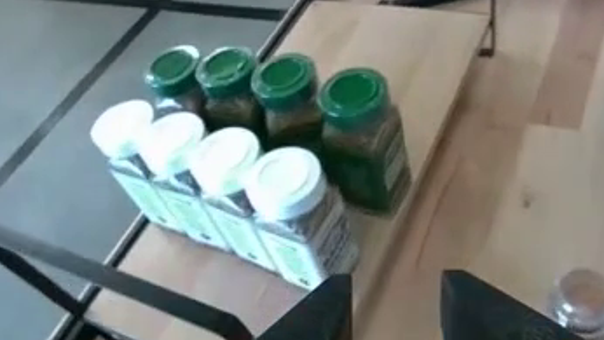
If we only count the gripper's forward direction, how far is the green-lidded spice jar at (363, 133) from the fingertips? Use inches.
About 10.0 inches, forward only.
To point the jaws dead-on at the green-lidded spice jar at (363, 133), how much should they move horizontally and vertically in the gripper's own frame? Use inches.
Go 0.2 inches to the right and 1.1 inches down.
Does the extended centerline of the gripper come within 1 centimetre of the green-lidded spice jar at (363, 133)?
Nope.
